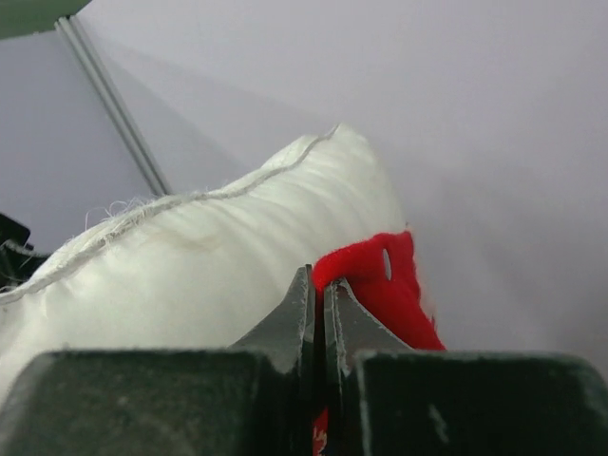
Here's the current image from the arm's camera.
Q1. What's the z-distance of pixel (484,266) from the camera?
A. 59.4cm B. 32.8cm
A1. A.

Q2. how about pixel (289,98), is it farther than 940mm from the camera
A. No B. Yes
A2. A.

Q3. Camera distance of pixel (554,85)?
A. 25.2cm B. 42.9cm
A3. B.

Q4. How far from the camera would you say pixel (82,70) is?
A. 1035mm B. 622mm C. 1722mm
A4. A.

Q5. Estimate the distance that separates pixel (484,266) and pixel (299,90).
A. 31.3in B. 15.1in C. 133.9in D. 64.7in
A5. B.

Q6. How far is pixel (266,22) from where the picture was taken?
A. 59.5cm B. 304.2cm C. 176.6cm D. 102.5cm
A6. A.

